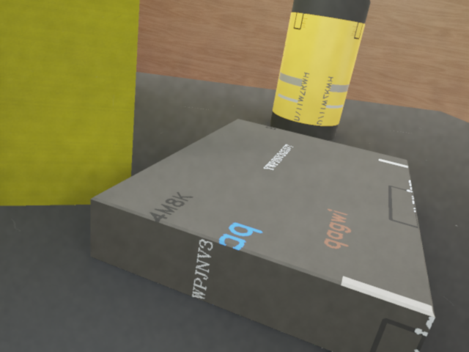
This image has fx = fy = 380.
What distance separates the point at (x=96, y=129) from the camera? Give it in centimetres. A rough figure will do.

18 centimeters.

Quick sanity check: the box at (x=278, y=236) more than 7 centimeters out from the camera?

Yes.

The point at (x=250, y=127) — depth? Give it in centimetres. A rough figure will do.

27 centimeters.

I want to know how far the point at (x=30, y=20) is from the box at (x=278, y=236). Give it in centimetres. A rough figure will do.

13 centimeters.

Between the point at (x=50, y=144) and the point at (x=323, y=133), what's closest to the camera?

The point at (x=50, y=144).

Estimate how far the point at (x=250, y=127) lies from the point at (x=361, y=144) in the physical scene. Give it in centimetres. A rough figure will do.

16 centimeters.

